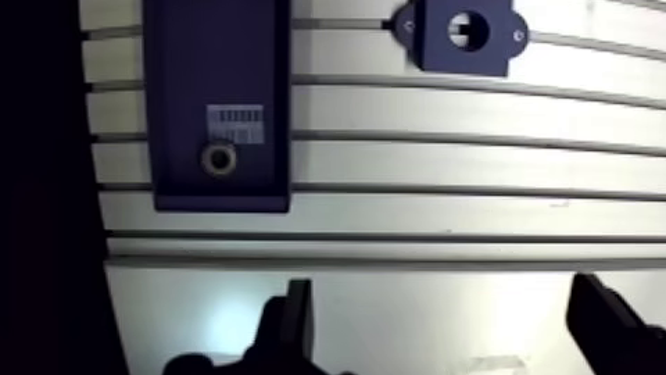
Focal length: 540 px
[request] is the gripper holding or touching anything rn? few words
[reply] Nothing, the jaws are empty
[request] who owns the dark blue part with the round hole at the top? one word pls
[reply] Unknown
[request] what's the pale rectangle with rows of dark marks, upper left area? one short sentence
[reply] It looks like a printed label with barcode-like marks.
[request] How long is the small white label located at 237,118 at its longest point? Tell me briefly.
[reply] 5.2 cm, roughly.
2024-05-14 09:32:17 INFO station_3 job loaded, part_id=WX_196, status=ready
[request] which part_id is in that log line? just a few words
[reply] WX_196
